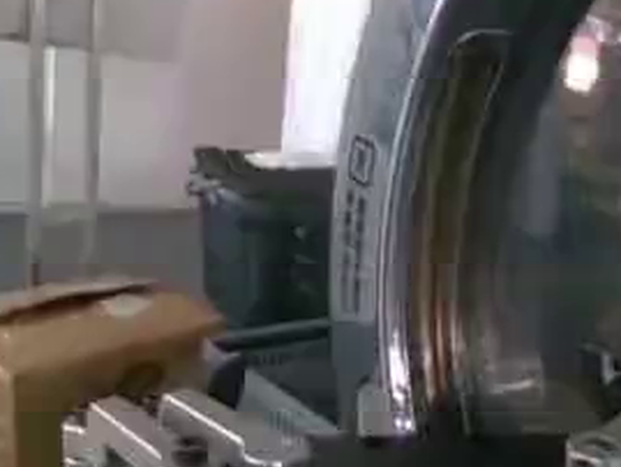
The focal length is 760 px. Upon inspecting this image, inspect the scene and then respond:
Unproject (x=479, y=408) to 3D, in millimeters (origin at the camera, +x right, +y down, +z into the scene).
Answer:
(82, 83, 363)

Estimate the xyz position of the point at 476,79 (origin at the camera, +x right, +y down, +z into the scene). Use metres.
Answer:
(0.072, -0.066, 0.316)

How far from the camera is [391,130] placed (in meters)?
0.327

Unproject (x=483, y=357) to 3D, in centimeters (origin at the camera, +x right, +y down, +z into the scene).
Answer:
(8.4, 5.9, 36.3)

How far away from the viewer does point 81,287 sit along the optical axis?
1.280 meters

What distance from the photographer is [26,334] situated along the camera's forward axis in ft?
3.618

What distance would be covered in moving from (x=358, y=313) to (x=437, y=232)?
5.3 centimetres

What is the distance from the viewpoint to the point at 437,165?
13.04 inches

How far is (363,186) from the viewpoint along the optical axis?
0.346 m

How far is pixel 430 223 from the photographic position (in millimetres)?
340

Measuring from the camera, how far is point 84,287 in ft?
4.200

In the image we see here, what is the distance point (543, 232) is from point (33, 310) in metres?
0.983

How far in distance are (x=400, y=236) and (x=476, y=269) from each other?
1.75 inches

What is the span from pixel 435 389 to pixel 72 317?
0.918 metres

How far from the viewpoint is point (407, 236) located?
0.338 metres

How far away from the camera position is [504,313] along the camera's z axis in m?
0.361
